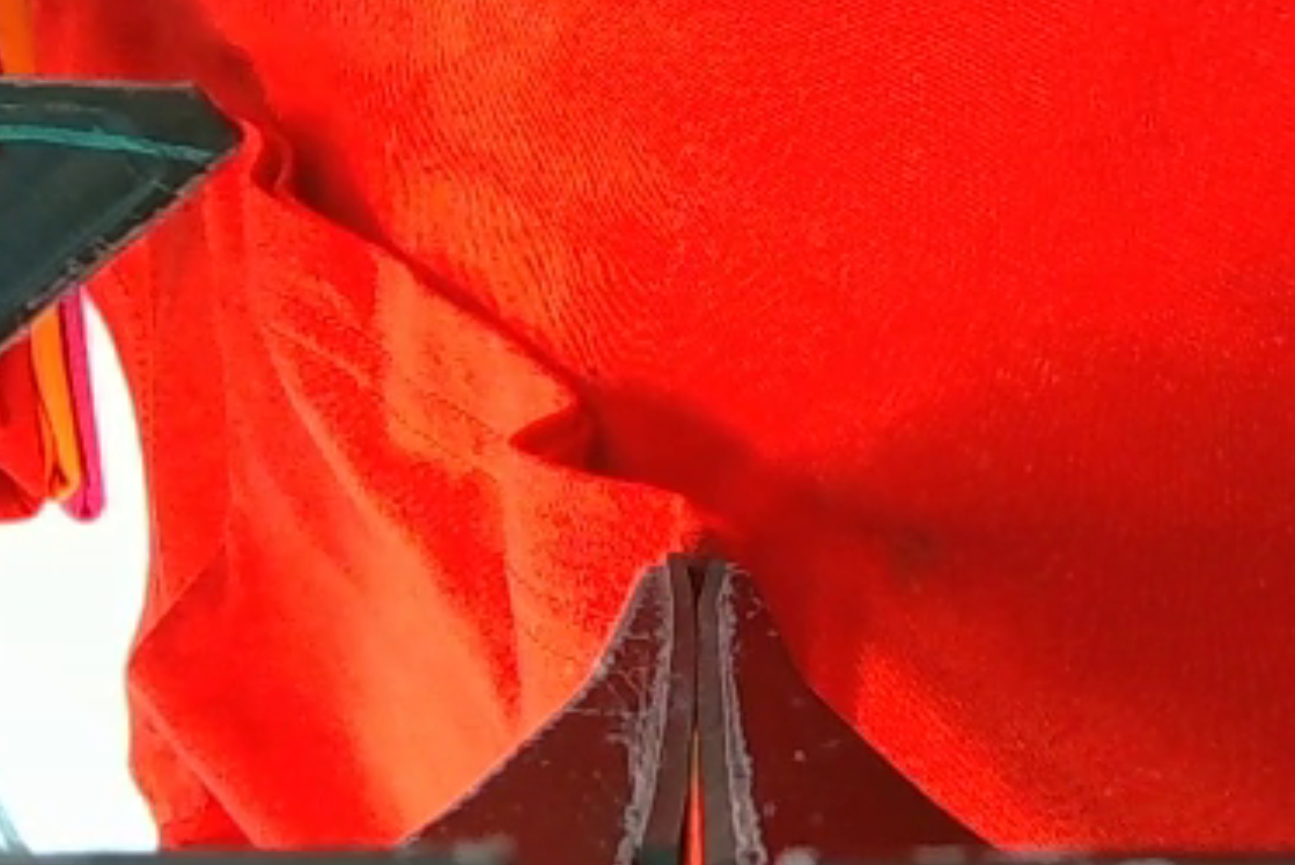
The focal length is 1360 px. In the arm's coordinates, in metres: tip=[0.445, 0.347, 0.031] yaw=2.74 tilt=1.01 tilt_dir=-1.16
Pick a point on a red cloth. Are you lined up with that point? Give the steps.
Red cloth: pixel (1091, 119)
Where the gripper would land if lowered straight down: (787, 570)
Gap right in the picture: about 0.040 m
Gap up in the picture: about 0.052 m
Picture right, in the arm's axes = (cos(yaw), sin(yaw)) = (cos(2.74), sin(2.74)) = (-0.920, 0.391)
Picture up, in the arm's axes = (-sin(yaw), cos(yaw)) = (-0.391, -0.920)
Move = gap right * picture right + gap up * picture up = 0.040 * (-0.920, 0.391) + 0.052 * (-0.391, -0.920) = (-0.057, -0.032) m
Goal = tip + move = (0.445, 0.347) + (-0.057, -0.032) = (0.388, 0.315) m
Distance to move = sqrt((-0.057)^2 + (-0.032)^2) = 0.065 m
Lined up (within 0.02 m)? 0.065 >= 0.02, so no
